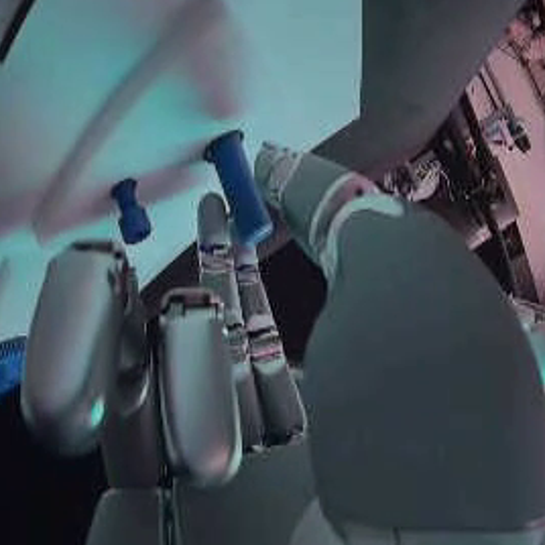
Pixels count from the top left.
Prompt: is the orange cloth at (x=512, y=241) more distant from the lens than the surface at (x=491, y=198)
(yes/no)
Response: No orange cloth in view

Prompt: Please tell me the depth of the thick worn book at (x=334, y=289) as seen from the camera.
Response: Thick worn book not found

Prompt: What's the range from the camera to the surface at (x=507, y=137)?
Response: 104.0 cm

